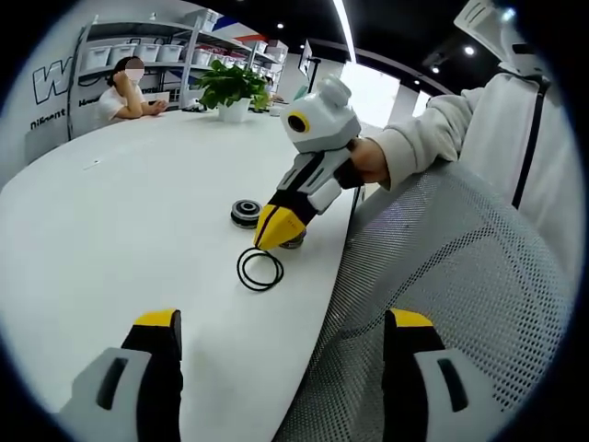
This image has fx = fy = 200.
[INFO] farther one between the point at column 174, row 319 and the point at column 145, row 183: the point at column 145, row 183
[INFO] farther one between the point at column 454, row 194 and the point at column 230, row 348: the point at column 454, row 194
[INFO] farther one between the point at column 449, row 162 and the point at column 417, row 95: the point at column 417, row 95
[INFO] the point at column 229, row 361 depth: 11.8 centimetres
